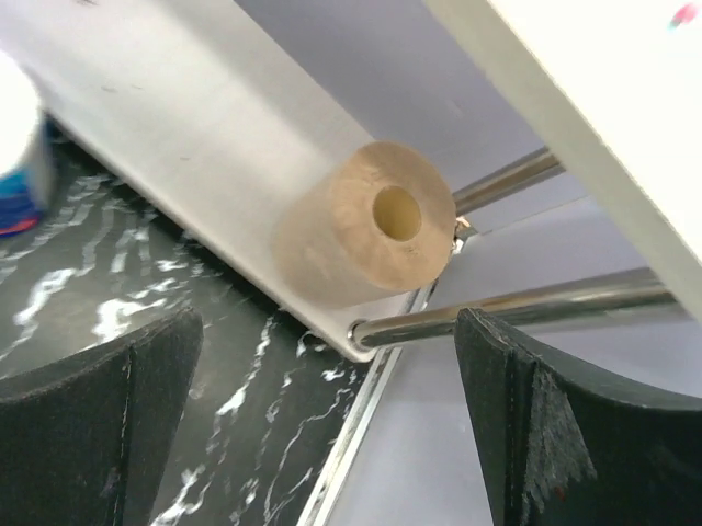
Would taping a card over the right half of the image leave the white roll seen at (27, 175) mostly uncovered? yes
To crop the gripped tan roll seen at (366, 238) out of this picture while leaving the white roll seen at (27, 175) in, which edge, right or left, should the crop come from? right
